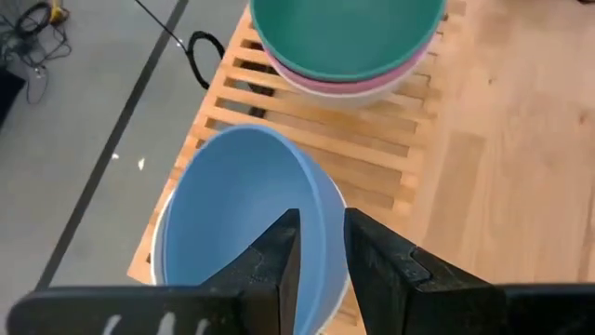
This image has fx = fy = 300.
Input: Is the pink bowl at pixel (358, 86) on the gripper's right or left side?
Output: Right for the pink bowl at pixel (358, 86).
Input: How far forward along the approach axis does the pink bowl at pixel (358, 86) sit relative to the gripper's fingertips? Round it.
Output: About 13 centimetres, forward only.
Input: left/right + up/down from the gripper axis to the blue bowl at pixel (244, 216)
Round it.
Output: You'd move 5 centimetres left and 6 centimetres down.
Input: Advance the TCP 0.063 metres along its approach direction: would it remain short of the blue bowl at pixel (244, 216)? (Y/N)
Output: Y
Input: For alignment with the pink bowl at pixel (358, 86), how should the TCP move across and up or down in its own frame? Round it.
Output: Shift 3 centimetres right and 4 centimetres up.
